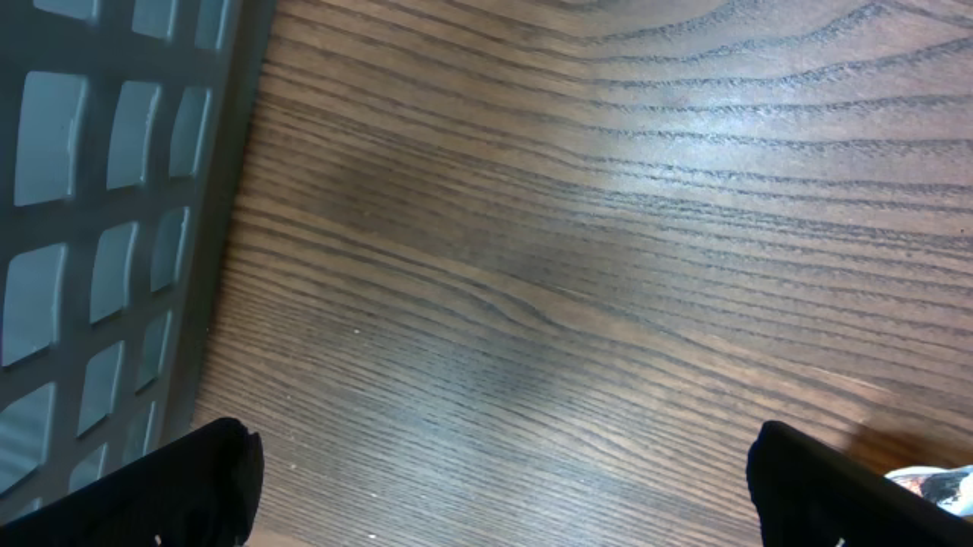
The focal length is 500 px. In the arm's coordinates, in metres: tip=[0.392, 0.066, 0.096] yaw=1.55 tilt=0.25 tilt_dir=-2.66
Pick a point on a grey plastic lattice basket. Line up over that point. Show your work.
Grey plastic lattice basket: at (129, 70)
Where the gripper would land: (517, 298)
Offset right in the picture ≈ -0.082 m
Offset up in the picture ≈ 0.073 m
Picture right, in the arm's axes = (cos(yaw), sin(yaw)) = (cos(1.55), sin(1.55)) = (0.021, 1.000)
Picture up, in the arm's axes = (-sin(yaw), cos(yaw)) = (-1.000, 0.021)
Move = offset right · picture right + offset up · picture up = -0.082 · (0.021, 1.000) + 0.073 · (-1.000, 0.021) = (-0.075, -0.080) m
Target = tip + move = (0.392, 0.066) + (-0.075, -0.080) = (0.317, -0.014) m
Distance to move = √((-0.075)² + (-0.080)²) = 0.110 m
Lined up already (within 0.02 m)? 0.110 ≥ 0.02, so no
